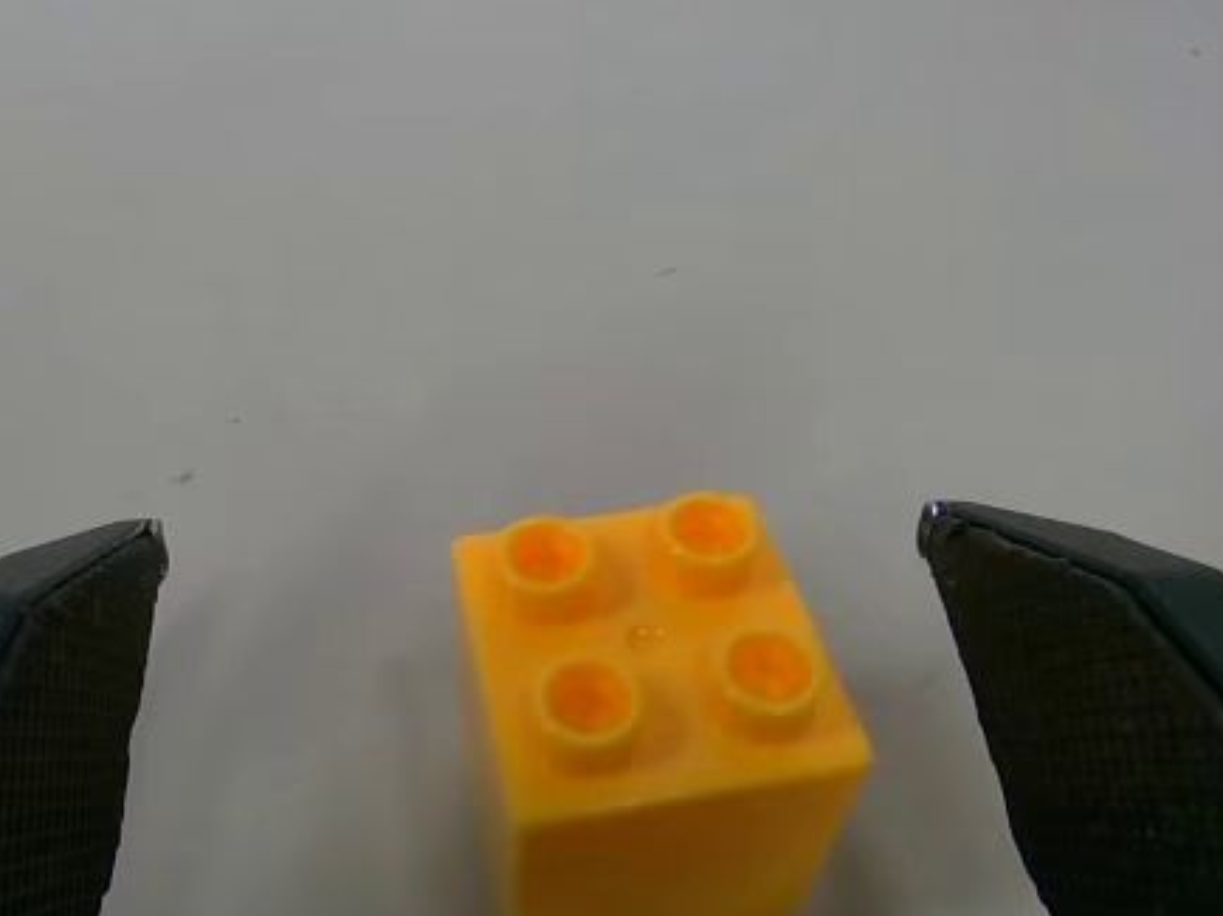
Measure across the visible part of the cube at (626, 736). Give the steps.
Actual span ≈ 3.2 cm
Opposite edges: (487, 757), (852, 703)
Apparent span = √((852 - 487)² + (757 - 703)²) = 369 px
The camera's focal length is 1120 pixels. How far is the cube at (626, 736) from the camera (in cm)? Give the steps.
Depth = focal length × actual span / apparent span = 1120 × 3.2 / 369 = 9.7 cm
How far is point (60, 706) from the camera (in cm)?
7.6
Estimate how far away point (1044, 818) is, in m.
0.084
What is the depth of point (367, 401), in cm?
16.4
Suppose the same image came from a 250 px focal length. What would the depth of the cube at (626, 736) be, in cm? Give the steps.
Depth = focal length × actual span / apparent span = 250 × 3.2 / 369 = 2.2 cm
